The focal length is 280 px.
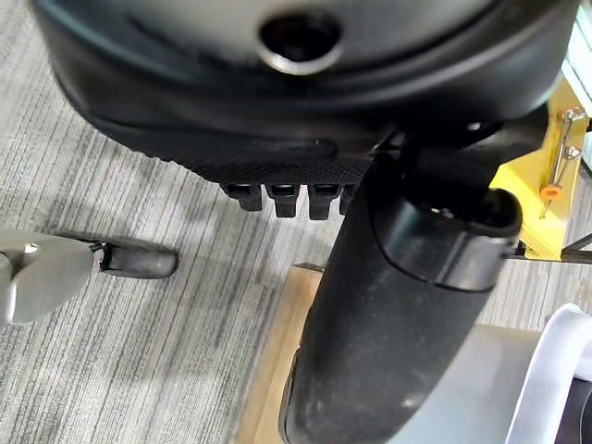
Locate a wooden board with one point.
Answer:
(277, 362)

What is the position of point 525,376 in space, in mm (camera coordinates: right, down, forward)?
(177, 118, 227)

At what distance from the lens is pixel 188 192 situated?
21.35 inches

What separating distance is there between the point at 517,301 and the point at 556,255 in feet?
1.430

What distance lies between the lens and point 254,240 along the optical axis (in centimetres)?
59.8

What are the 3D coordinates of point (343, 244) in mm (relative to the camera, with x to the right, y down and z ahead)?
(10, 3, 77)

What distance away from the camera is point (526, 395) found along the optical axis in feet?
0.719

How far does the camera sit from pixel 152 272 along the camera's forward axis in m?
0.505

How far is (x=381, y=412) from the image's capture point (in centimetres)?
8.2

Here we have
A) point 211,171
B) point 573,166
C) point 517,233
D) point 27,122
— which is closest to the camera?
point 517,233

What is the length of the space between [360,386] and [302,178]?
69 millimetres

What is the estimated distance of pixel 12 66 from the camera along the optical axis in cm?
43.7

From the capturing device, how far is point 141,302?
51.7 centimetres

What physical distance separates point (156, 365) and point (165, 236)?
245 mm

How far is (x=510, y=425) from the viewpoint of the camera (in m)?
0.218

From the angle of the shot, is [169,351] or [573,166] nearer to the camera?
[169,351]

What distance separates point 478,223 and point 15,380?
2.294 feet

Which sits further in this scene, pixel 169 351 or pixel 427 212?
pixel 169 351
